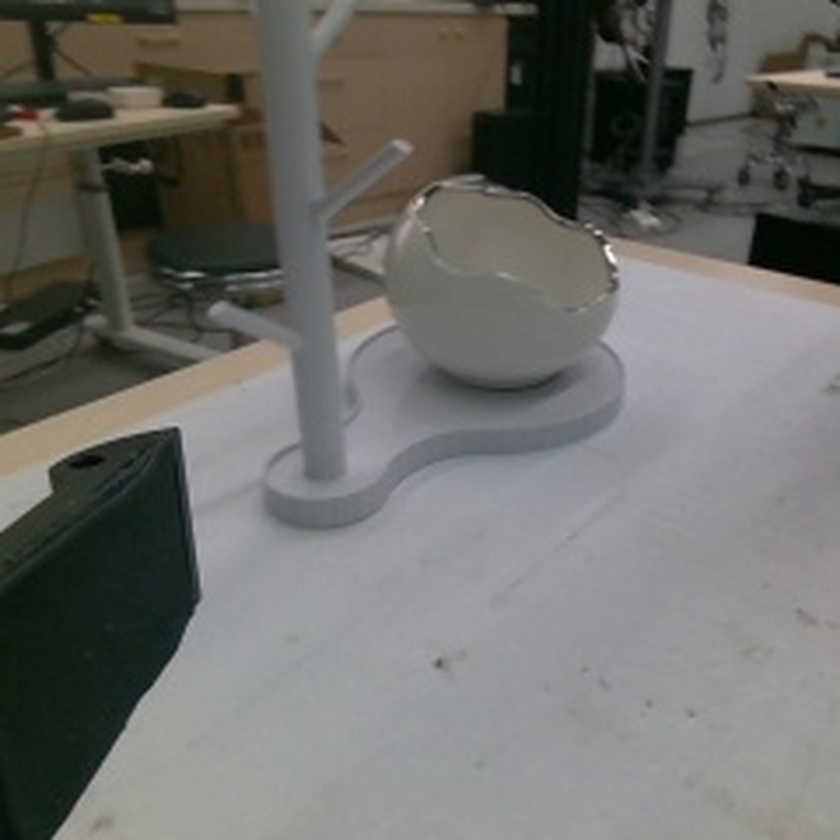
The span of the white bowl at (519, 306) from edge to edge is 0.122 m.
